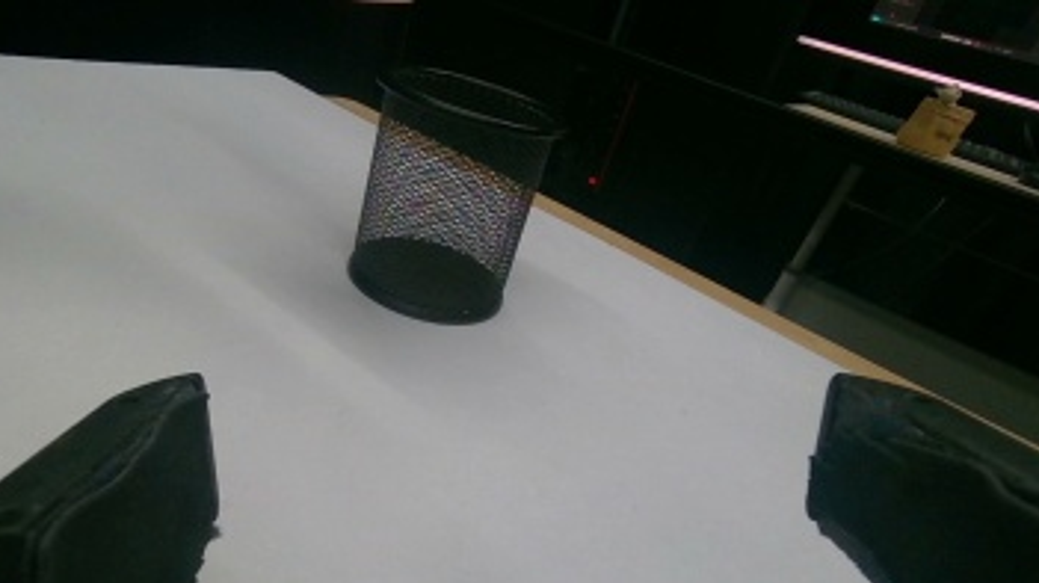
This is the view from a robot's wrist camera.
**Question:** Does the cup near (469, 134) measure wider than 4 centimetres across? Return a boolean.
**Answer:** True

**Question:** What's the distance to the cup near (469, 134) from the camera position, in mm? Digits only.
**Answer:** 265

